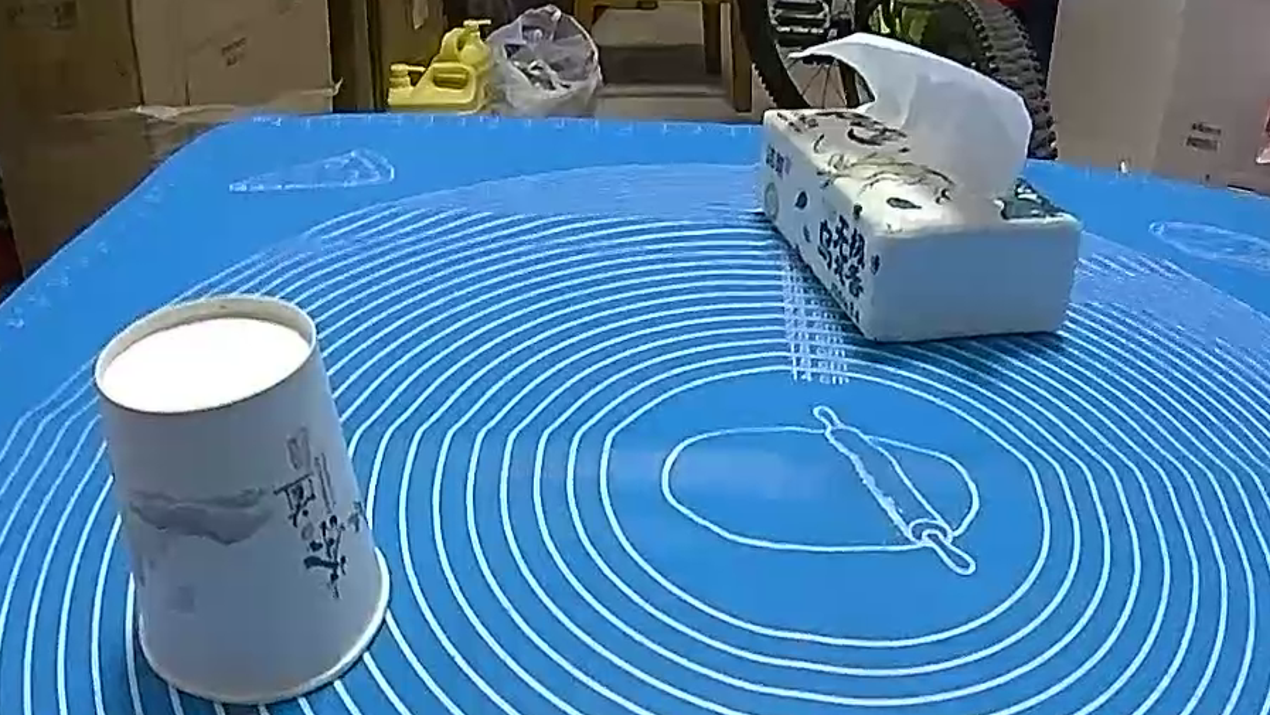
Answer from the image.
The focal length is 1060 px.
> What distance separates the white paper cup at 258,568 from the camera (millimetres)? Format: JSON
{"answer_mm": 224}
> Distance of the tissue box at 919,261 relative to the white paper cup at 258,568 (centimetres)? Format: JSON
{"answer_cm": 25}
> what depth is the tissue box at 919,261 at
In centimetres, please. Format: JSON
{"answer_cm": 36}
